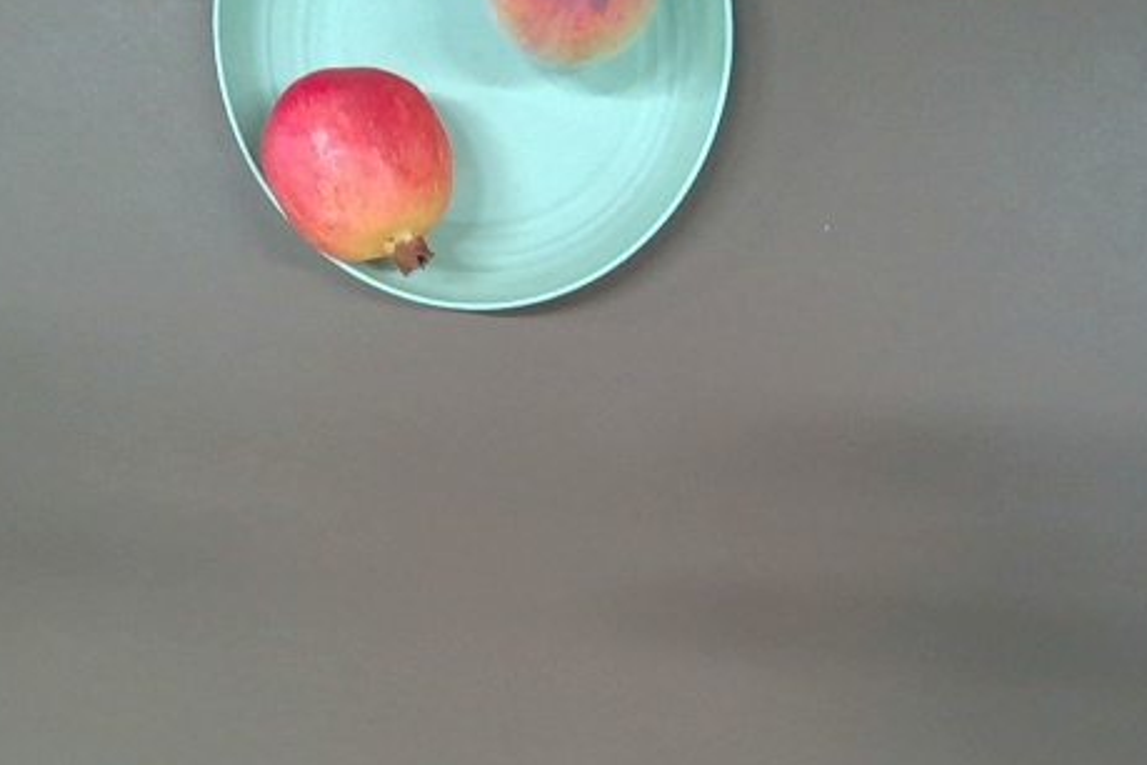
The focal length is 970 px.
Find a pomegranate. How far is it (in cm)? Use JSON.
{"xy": [358, 161], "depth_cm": 38.5}
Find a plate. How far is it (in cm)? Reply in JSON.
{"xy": [580, 161], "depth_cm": 45.0}
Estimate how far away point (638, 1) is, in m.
0.379
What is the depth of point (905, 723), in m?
0.522
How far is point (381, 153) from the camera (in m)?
0.387
